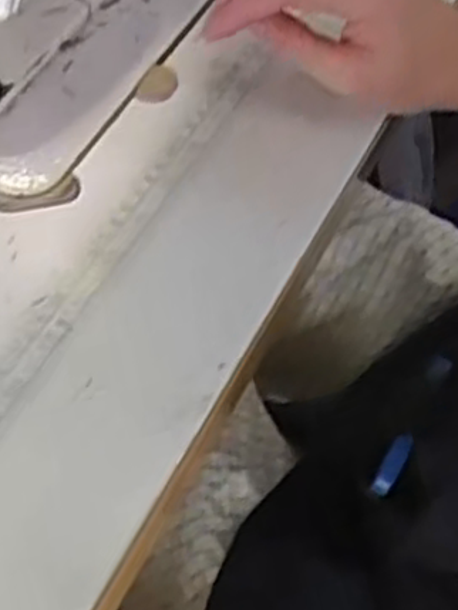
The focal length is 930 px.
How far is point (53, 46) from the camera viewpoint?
1.473 feet

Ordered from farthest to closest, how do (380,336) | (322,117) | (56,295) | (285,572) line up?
(380,336) > (285,572) > (322,117) > (56,295)

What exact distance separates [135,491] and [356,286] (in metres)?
0.343

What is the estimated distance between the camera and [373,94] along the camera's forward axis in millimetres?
454

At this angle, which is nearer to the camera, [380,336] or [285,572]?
[285,572]

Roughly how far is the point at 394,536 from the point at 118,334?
0.197 metres

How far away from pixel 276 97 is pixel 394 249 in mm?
209

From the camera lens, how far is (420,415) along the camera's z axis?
0.453 m

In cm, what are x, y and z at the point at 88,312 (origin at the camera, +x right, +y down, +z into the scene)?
(-5.7, 0.3, 38.2)

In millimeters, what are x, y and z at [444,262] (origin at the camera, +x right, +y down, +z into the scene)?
(142, -26, 631)

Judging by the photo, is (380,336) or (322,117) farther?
(380,336)

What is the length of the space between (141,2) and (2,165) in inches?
4.95

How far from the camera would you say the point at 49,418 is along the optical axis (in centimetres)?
34.8

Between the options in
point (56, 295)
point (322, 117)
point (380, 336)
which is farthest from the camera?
point (380, 336)

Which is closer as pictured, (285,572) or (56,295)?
(56,295)

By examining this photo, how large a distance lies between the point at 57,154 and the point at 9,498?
0.545 feet

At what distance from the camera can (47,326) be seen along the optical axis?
0.373m

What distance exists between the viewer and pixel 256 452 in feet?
1.845

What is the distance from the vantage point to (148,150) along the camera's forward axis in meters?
0.435

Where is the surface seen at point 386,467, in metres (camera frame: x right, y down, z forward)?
(0.078, 0.081, 0.459)

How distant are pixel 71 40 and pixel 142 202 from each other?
0.309 ft

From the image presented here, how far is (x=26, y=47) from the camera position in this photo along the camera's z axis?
439mm

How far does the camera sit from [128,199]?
41.8 cm
